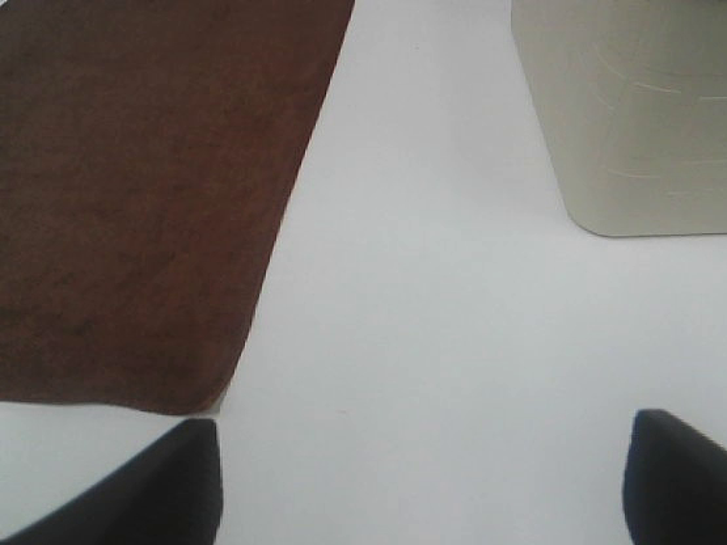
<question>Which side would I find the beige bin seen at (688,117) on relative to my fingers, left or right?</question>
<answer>right</answer>
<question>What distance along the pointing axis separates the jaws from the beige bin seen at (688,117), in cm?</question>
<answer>about 28.2 cm</answer>
